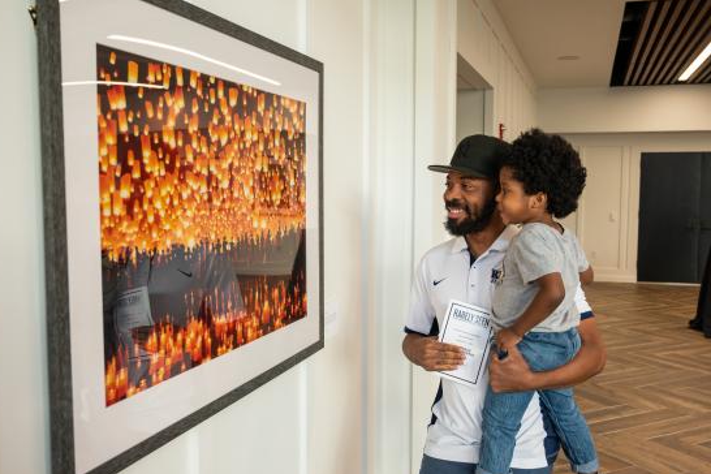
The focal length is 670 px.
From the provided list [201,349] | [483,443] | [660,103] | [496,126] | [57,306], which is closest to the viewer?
[57,306]

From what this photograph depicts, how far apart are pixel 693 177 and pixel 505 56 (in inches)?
259

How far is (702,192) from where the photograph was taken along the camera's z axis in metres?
12.3

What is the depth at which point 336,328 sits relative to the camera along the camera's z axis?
235cm

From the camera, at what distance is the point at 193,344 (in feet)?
4.53

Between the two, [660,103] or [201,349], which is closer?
[201,349]

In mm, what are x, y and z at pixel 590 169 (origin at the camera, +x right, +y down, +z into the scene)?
(4541, -1294, 12924)

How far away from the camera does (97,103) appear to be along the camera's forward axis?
3.56 ft

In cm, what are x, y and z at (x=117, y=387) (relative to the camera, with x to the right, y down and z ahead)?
(-41, 26, 114)

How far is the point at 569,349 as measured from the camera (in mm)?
2041

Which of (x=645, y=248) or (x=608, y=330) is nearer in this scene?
(x=608, y=330)

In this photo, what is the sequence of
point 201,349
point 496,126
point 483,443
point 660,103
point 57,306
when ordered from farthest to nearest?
point 660,103 > point 496,126 > point 483,443 > point 201,349 > point 57,306

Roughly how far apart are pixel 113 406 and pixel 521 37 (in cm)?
789

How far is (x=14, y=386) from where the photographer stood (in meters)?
0.98

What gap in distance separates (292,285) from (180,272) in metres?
0.57

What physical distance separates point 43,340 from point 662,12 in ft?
24.3

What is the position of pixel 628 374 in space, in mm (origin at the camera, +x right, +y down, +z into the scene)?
(2512, 1265, 6135)

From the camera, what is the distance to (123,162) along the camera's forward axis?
116 cm

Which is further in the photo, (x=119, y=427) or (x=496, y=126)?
(x=496, y=126)

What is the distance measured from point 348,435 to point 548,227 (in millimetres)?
1128

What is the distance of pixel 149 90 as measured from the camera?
1.22 metres

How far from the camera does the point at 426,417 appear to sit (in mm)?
2987

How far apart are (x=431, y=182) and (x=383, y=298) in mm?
542
